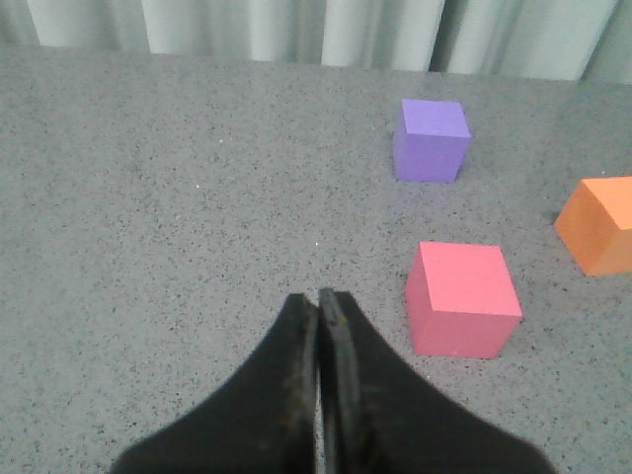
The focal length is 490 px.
[request] my fingertips and the orange cube near column 593, row 224: how far apart?
[reply] Something like 37.5 centimetres.
[request] From the jaws, how far left or right is the purple cube near column 431, row 138?
[reply] Maybe 11.2 centimetres to the right.
[request] what is distance of the purple cube near column 431, row 138 to the camera
[reply] Looks like 45.6 centimetres.
